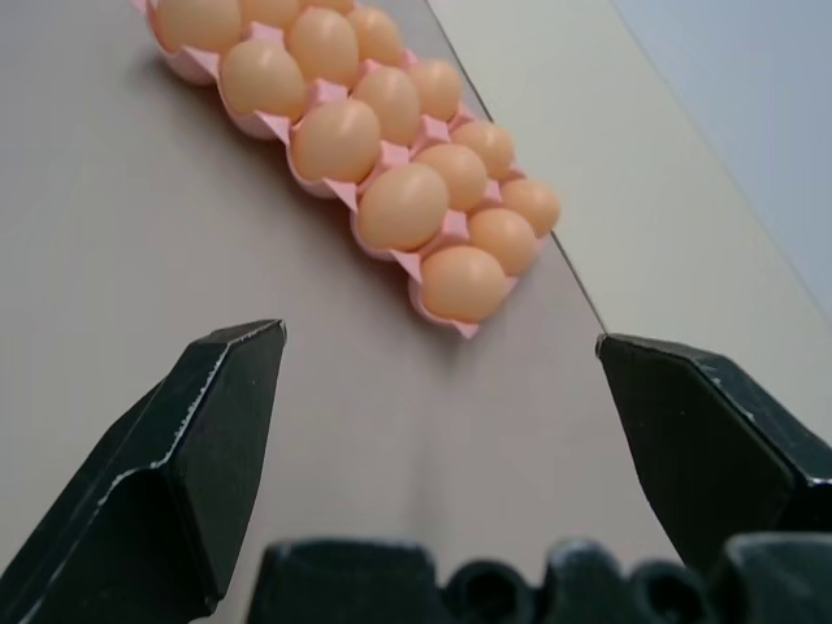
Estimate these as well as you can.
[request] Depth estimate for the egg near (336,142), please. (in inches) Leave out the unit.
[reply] 9.3
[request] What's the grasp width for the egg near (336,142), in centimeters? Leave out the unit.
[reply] 4.2
